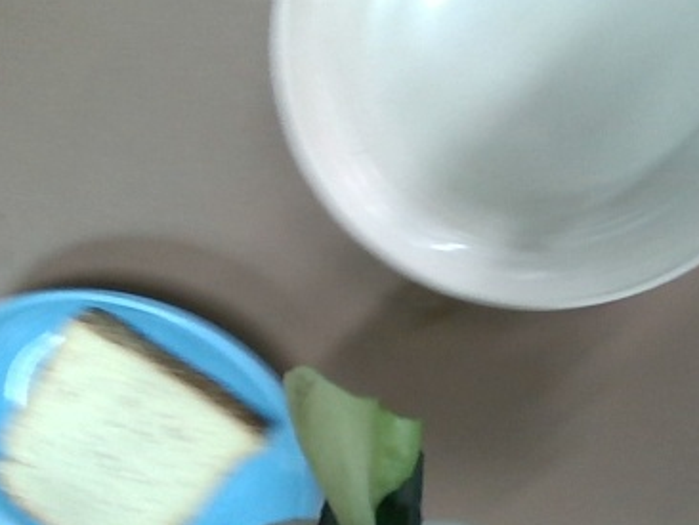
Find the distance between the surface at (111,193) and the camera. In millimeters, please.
342

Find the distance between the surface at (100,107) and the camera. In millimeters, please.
324

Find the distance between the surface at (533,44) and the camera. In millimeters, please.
272

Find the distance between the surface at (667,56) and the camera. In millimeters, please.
264

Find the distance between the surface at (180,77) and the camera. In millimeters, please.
310

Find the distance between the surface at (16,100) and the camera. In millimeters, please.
330

